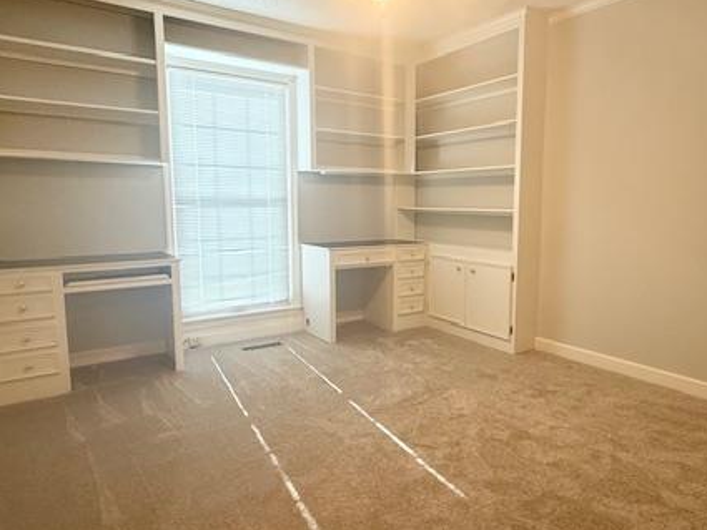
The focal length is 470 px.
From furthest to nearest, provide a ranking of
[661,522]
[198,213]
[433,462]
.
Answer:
[198,213]
[433,462]
[661,522]

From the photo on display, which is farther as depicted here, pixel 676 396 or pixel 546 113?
pixel 546 113

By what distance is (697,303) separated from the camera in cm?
267

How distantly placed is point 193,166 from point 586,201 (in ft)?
10.3

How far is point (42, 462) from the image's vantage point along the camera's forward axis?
2323 millimetres

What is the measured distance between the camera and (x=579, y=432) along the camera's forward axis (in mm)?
2336

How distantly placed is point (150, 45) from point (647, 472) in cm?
413

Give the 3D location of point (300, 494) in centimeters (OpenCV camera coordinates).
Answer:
(-21, 95, 198)

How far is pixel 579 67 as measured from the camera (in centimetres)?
321

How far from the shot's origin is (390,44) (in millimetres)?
4388

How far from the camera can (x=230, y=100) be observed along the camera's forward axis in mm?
4112

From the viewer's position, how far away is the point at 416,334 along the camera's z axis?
4218mm

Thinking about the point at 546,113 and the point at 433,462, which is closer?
the point at 433,462

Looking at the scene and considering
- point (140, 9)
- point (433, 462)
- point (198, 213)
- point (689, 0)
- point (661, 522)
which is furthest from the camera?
point (198, 213)

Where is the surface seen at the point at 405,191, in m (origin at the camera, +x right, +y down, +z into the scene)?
(0.57, -0.78, 4.90)

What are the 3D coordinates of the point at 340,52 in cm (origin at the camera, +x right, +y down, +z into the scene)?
(-10, -196, 429)

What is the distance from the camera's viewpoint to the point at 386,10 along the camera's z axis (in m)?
3.56

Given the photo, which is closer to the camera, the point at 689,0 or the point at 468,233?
the point at 689,0

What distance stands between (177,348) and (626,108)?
11.5 feet

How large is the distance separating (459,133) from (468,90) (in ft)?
1.21

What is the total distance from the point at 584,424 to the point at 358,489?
1302 millimetres

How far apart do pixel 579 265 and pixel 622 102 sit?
117 cm

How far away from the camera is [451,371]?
3.28m
